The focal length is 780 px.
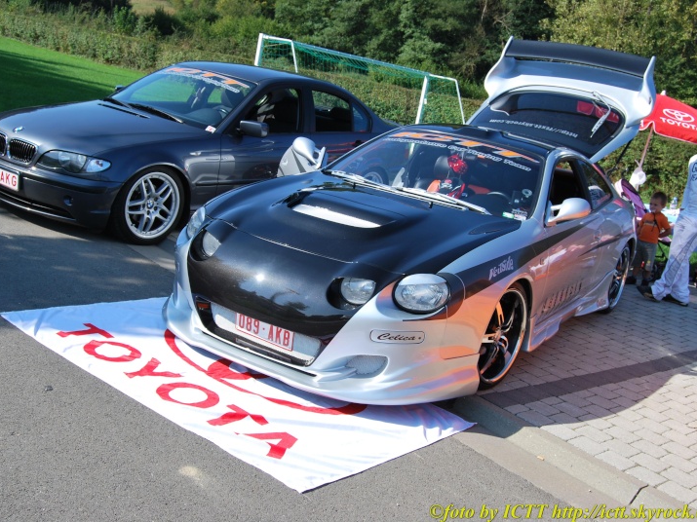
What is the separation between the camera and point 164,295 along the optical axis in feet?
19.4

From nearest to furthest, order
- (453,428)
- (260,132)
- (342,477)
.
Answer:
1. (342,477)
2. (453,428)
3. (260,132)

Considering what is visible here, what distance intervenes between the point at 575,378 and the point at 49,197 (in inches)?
177

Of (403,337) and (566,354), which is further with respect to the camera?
(566,354)

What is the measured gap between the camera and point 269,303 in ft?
14.3

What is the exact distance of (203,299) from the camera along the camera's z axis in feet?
15.3

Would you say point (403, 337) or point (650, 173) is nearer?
point (403, 337)

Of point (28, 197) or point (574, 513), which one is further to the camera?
point (28, 197)

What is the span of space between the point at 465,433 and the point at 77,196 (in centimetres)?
385

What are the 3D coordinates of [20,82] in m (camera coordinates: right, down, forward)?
(-7.02, -3.83, 16.67)

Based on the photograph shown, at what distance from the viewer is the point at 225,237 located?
187 inches

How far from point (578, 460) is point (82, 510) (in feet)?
8.80

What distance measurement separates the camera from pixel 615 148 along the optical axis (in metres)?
8.11

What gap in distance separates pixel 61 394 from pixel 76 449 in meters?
0.59

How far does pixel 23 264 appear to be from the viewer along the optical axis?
594 centimetres

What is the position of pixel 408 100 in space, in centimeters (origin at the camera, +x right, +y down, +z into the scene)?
(168, -446, 2158)

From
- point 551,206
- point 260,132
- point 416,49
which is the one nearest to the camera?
point 551,206

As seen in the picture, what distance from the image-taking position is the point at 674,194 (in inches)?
933

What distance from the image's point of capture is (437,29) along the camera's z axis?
148 feet

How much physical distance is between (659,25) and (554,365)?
27588 mm

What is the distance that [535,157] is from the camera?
19.4 feet

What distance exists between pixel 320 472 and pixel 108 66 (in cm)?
2849

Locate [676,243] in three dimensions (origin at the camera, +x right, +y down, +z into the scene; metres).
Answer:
(3.54, -0.18, 8.37)
